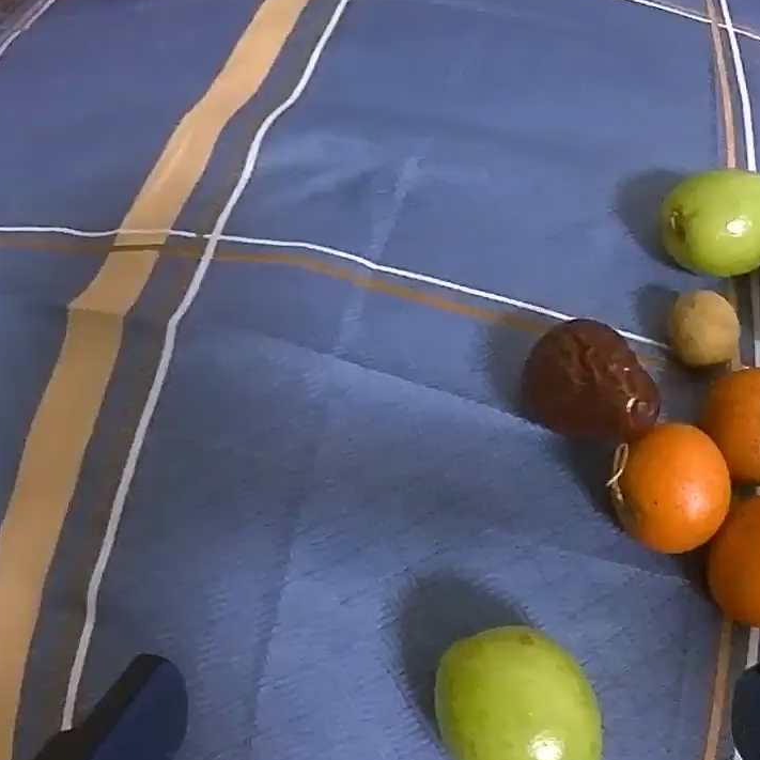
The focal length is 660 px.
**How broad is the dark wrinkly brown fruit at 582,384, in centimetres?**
3.7 centimetres or so.

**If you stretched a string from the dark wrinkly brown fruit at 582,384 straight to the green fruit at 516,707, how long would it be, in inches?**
I'd say 3.4 inches.

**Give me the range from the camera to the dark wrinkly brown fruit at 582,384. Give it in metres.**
Approximately 0.173 metres.

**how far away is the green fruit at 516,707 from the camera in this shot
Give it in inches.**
I'd say 5.6 inches.

